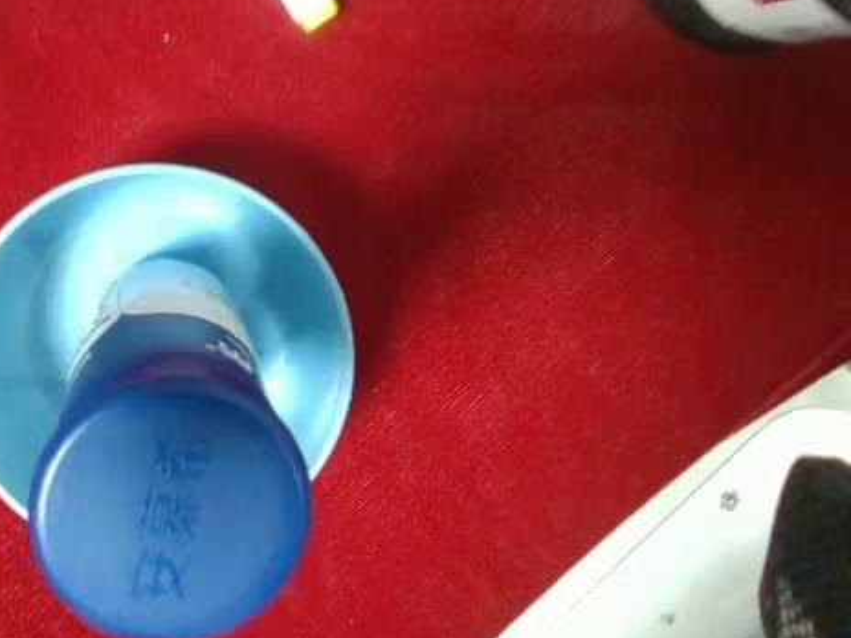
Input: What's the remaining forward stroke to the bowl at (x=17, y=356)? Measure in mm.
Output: It's 214 mm.
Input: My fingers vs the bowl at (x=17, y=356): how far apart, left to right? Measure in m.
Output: 0.084 m left or so.
